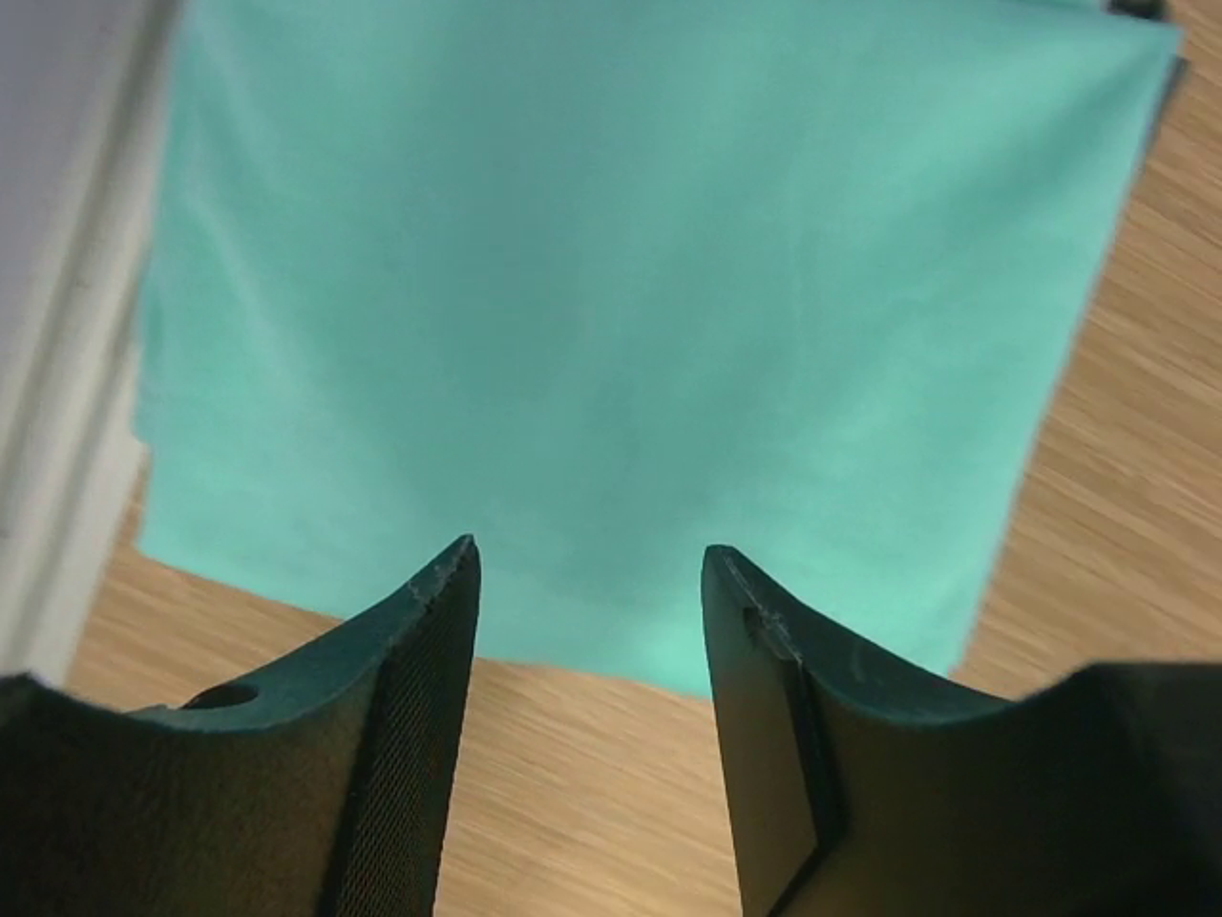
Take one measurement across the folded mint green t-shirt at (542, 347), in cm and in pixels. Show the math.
Physical span ≈ 26.2 cm
Endpoints: (144, 347), (1070, 347)
Span in pixels = 1070 − 144 = 926 px
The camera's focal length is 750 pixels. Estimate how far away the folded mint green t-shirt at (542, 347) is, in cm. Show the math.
Depth = focal length × physical span / span in pixels = 750 × 26.2 / 926 = 21.2 cm
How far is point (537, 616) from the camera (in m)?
0.233
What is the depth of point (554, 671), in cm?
25.9
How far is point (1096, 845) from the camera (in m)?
0.038
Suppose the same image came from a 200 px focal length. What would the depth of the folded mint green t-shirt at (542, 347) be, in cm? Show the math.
Depth = focal length × physical span / span in pixels = 200 × 26.2 / 926 = 5.7 cm
